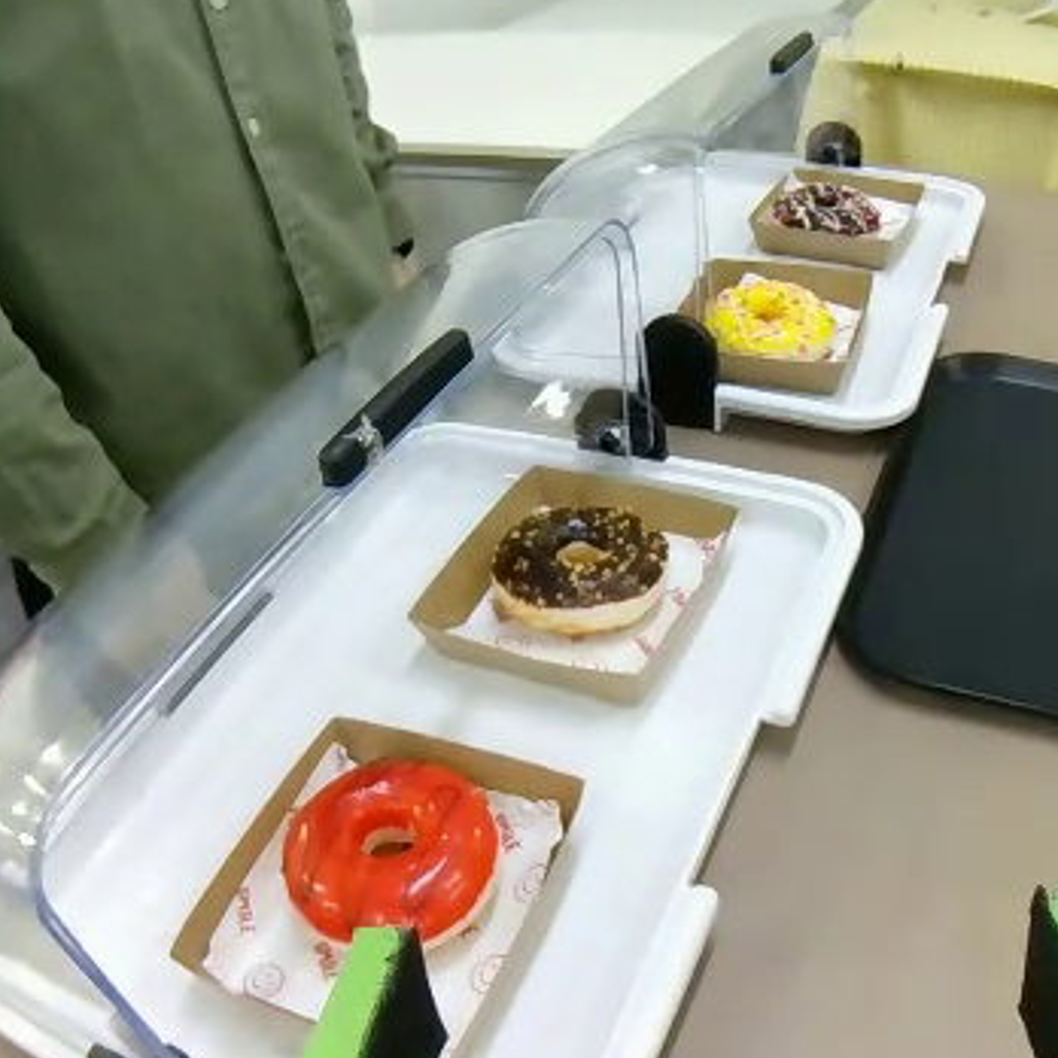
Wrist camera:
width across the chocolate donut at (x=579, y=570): 9.2 centimetres
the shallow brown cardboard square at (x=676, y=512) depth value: 62.2 centimetres
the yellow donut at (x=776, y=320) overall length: 9.6 centimetres
